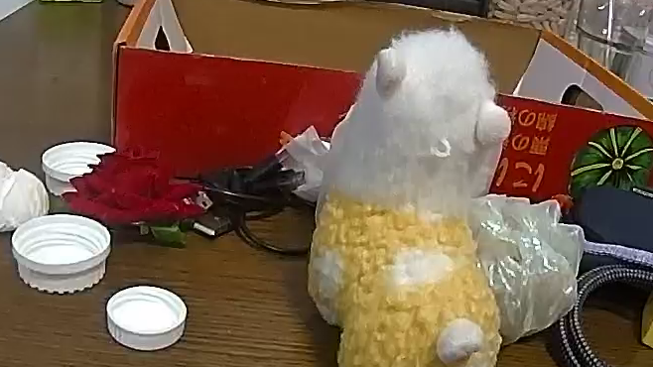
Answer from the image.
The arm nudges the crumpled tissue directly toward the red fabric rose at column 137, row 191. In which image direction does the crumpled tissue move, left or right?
right
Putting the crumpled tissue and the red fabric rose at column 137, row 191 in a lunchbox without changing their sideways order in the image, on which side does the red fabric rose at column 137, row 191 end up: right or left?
right
